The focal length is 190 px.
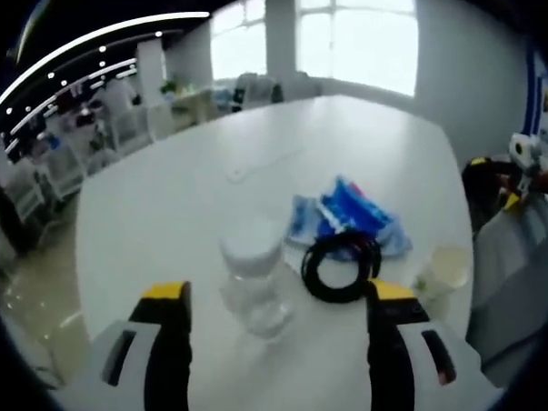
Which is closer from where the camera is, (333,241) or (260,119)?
(333,241)

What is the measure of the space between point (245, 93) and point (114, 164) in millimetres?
1943

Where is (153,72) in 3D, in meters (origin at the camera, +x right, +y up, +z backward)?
(-3.320, 3.615, -3.548)

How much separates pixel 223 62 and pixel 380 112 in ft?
12.363

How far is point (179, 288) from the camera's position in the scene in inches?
3.59

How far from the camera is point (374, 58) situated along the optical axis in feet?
5.347

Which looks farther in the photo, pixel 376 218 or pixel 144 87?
pixel 144 87

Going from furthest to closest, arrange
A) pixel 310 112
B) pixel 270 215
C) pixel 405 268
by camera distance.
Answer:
pixel 310 112 > pixel 270 215 > pixel 405 268

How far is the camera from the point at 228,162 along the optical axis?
540 mm

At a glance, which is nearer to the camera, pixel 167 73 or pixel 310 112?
pixel 310 112

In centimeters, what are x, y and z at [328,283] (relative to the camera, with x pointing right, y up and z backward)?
(7.6, -10.9, -24.8)

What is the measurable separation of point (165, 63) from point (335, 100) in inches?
232.56

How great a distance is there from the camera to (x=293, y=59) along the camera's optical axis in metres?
2.356

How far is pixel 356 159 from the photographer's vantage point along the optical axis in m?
0.542

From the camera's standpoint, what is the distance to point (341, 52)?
1.859 meters

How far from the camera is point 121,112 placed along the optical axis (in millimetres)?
1492

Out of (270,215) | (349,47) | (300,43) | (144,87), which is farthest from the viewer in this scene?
(144,87)

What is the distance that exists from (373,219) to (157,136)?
124.63 inches

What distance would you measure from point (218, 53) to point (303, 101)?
354.5cm

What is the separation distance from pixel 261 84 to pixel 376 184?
2.316 m

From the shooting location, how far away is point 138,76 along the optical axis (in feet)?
11.148

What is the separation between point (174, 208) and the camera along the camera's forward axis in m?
0.385

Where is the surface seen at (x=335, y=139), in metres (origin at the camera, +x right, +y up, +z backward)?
(0.230, 0.245, -0.666)
